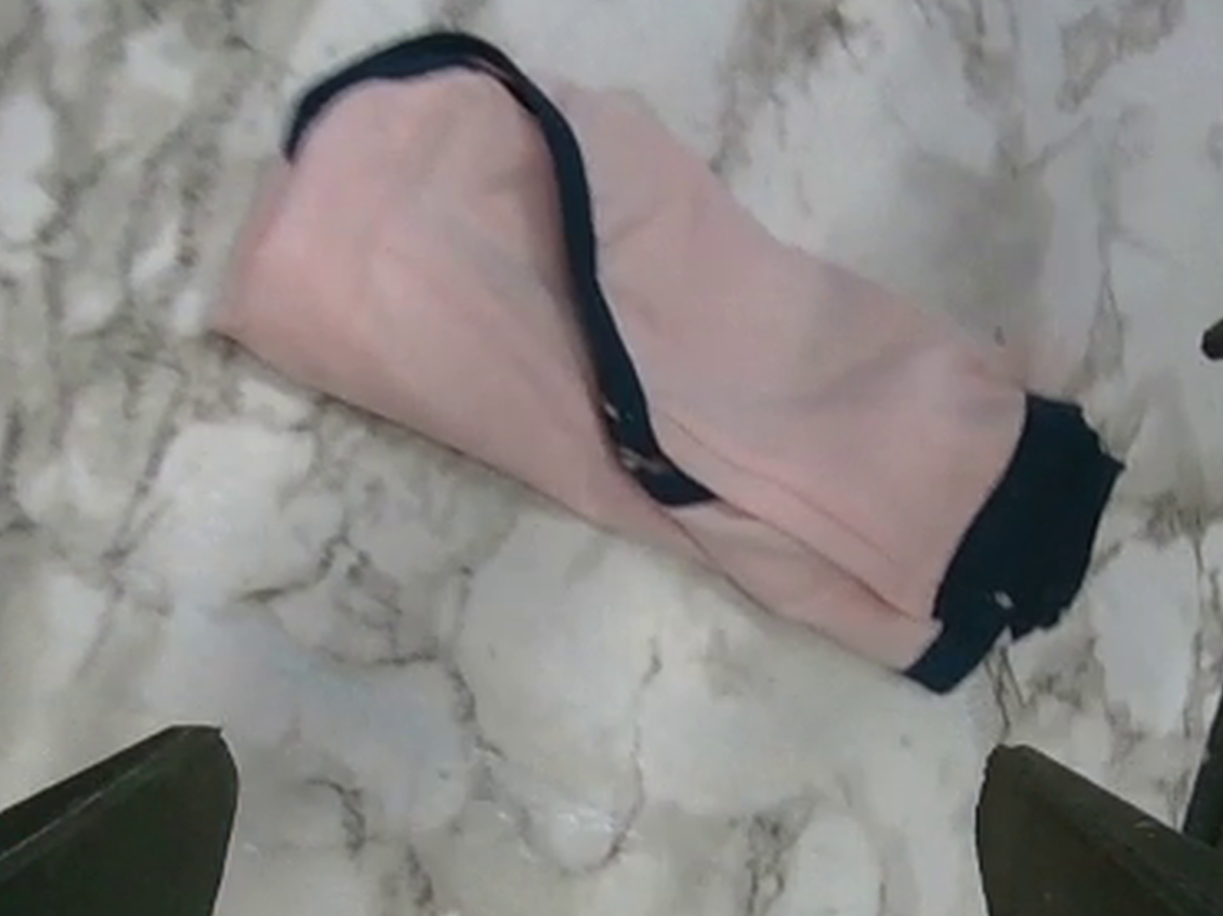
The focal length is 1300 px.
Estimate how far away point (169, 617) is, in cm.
26.8
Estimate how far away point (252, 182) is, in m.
0.290
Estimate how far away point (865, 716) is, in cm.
32.5
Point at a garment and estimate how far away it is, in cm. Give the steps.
Location: (492, 258)
Endpoints: (284, 151), (1093, 544)
Size in the image = √((1093 - 284)² + (544 - 151)²) = 899 px
Physical size ≈ 21.5 cm
Depth = focal length × physical size / size in the image = 1300 × 21.5 / 899 = 31.1 cm
